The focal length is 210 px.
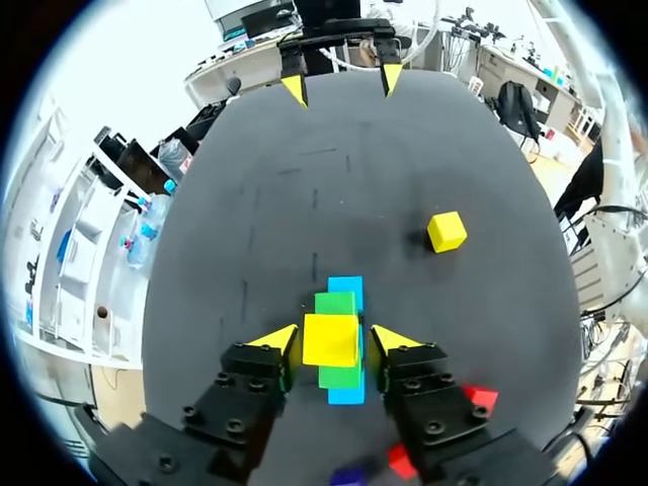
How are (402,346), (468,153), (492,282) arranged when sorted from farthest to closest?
(468,153), (492,282), (402,346)

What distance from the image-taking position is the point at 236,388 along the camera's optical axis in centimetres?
6.0

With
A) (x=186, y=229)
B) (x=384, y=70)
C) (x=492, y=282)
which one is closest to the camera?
(x=384, y=70)

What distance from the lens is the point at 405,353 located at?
79mm

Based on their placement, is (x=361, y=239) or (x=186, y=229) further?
(x=186, y=229)

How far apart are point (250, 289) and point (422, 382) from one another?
0.692ft

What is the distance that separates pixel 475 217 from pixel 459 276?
0.085 metres

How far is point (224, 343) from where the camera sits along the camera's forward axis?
0.678ft

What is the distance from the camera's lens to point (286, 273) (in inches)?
9.08

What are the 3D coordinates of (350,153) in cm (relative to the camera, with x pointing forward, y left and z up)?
(29.1, -2.5, 13.8)

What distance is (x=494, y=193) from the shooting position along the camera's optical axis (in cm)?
23.0

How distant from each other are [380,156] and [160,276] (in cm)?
39.2

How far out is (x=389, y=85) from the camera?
164 millimetres

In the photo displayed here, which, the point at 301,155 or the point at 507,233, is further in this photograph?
the point at 301,155

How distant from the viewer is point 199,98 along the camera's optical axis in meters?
1.763

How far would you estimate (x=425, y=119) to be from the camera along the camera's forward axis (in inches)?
12.10

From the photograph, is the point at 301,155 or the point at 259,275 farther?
the point at 301,155

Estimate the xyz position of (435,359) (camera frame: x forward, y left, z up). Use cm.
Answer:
(6.9, -4.1, -4.5)

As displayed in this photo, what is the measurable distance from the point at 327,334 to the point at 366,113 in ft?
1.219

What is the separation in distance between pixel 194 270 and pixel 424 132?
1.360ft

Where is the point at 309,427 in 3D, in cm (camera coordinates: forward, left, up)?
(15.8, 2.5, -18.3)

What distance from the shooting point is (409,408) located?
0.050 m

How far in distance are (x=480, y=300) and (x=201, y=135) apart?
8.417 ft
